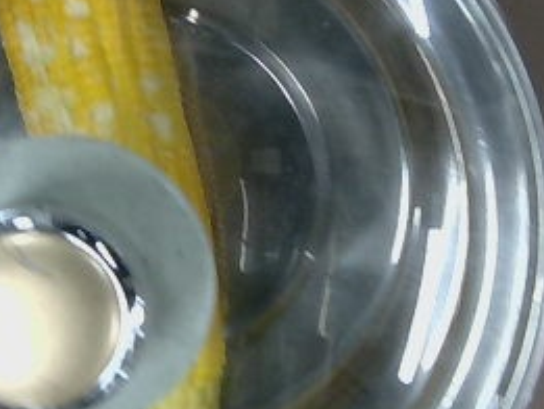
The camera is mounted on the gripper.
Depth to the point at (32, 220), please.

I'd estimate 198 mm.

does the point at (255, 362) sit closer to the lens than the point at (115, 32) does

No

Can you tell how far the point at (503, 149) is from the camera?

Roughly 253 mm.

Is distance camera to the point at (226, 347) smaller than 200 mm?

No

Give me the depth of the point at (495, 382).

Looks like 265 mm.

